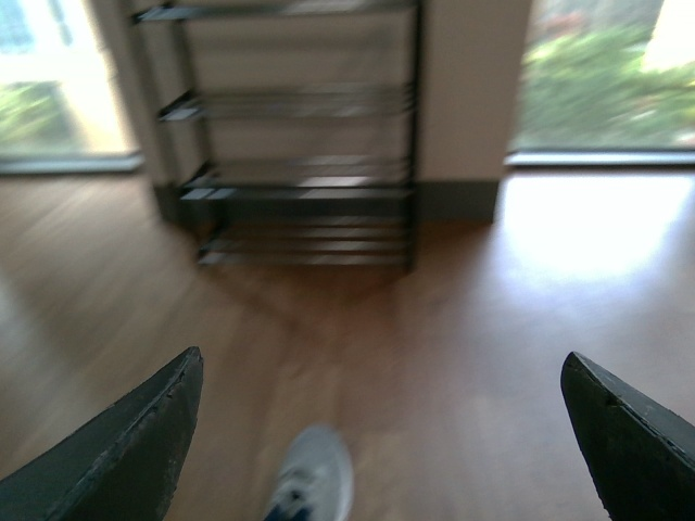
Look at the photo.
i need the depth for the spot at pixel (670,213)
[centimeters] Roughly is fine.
101 cm

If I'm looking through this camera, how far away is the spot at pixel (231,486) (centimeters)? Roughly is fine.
56 cm

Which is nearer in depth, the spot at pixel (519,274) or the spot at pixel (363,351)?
The spot at pixel (363,351)

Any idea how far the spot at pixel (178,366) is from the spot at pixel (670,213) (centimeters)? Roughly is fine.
123 cm

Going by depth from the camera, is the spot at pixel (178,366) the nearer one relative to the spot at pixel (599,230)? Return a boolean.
True

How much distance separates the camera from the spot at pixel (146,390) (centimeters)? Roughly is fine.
8 cm

